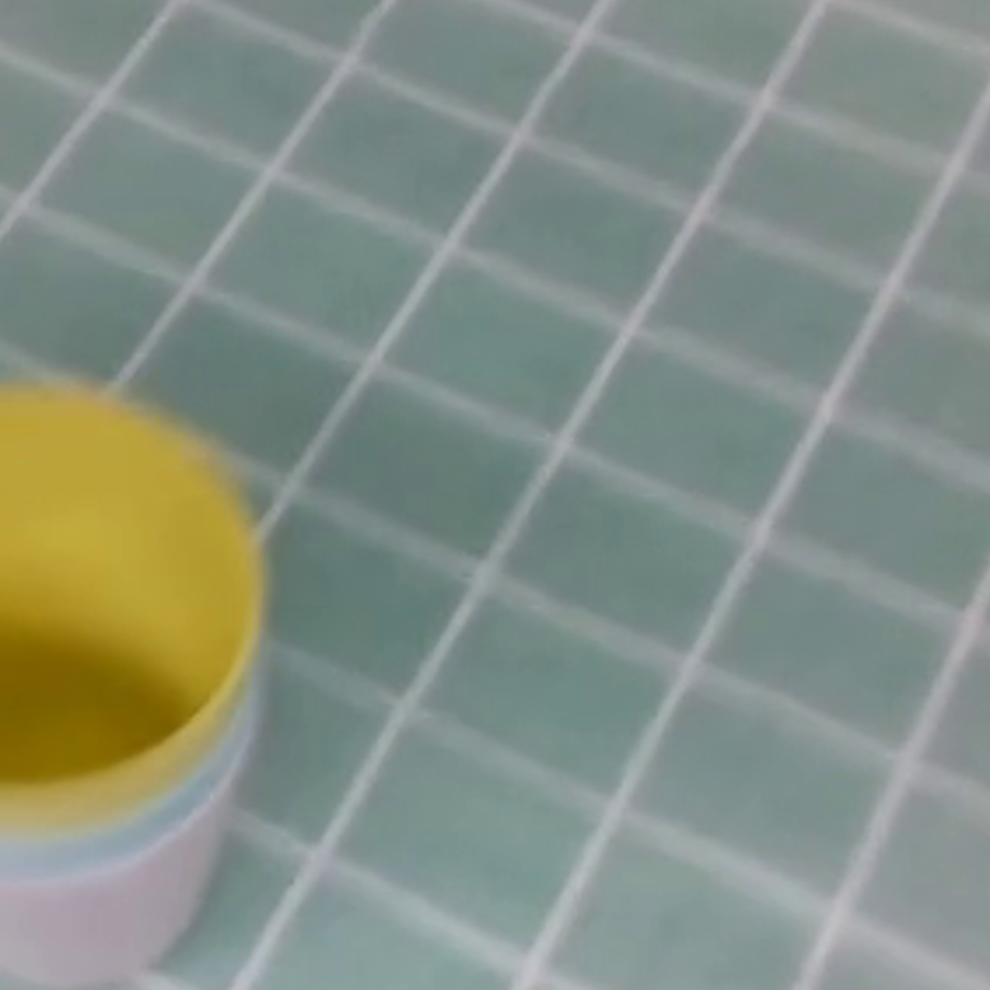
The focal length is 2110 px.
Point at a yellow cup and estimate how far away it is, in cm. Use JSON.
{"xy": [19, 578], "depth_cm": 37.9}
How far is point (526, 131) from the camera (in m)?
0.519
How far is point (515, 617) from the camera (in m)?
0.459
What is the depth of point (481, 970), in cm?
42.1
